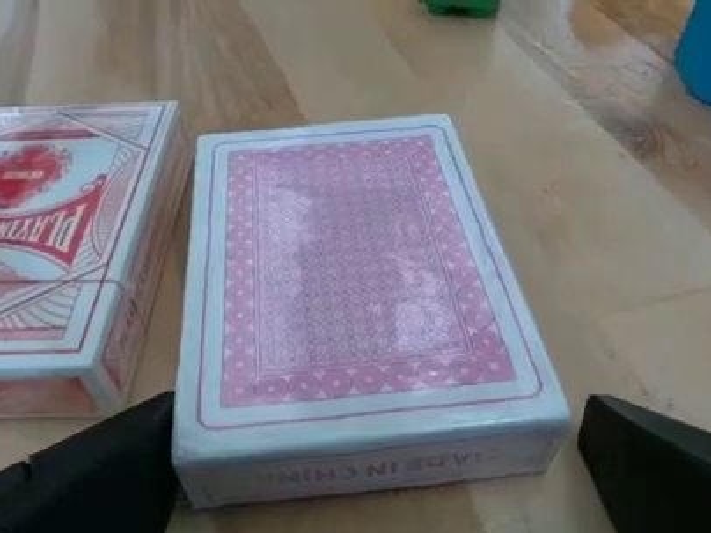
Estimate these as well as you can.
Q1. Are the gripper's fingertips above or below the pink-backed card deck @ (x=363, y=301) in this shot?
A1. The gripper's fingertips appear below the pink-backed card deck @ (x=363, y=301) in the shot.

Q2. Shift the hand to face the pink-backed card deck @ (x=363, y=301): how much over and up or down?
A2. Move the gripper 5 millimetres left and 20 millimetres up.

